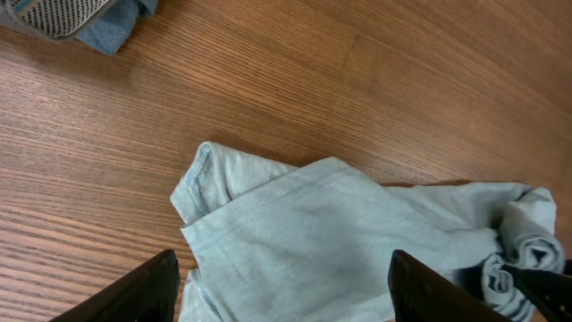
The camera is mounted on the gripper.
* **gripper-frame in-plane end effector move to the blue fabric near <104, 36>:** 117 mm to the left / 63 mm up
* **forward gap from the fingertips along the gripper's axis to the blue fabric near <104, 36>:** 131 mm
